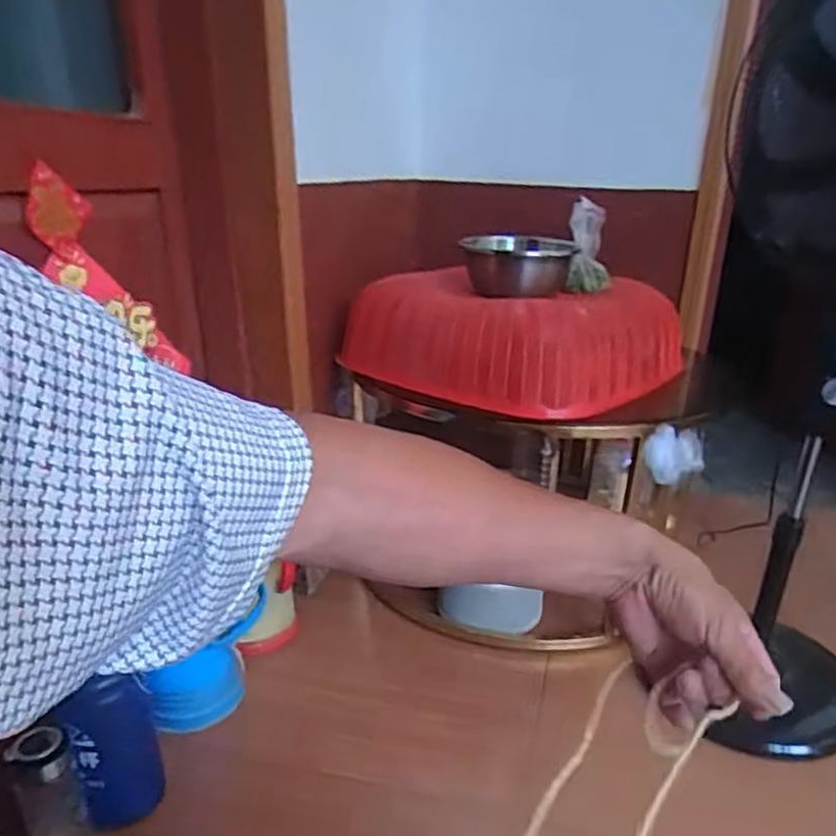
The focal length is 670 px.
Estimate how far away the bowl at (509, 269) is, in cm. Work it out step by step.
Edge pixels: (459, 248), (574, 248)
Real size ~ 22.5 cm
Apparent size = 574 - 459 = 115 px
Depth = focal length * real size / apparent size = 670 * 22.5 / 115 = 131.1 cm
